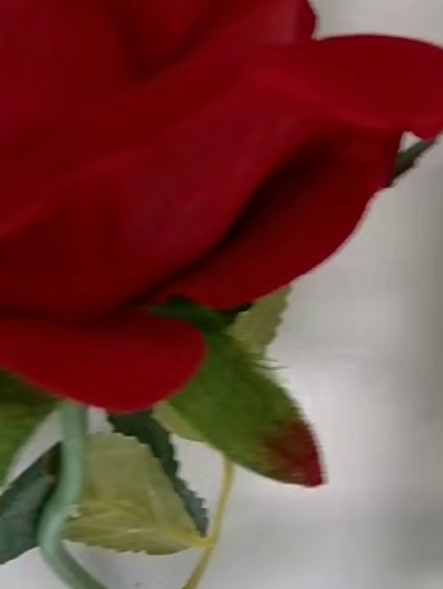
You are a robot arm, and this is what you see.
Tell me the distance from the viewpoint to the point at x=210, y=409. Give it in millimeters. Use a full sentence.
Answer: Relative to the camera, the point at x=210, y=409 sits at a depth of 75 millimeters.
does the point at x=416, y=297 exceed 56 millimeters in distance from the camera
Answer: yes
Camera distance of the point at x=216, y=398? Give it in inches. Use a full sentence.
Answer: From where the picture was taken, the point at x=216, y=398 is about 3.0 inches away.
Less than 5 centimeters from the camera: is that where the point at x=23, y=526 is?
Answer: no
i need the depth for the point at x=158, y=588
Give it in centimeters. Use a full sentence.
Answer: Along the camera's viewing axis, the point at x=158, y=588 is 14.7 centimeters out.
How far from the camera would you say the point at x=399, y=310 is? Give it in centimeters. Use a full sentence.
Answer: From the viewpoint of this photo, the point at x=399, y=310 is 12.6 centimeters away.
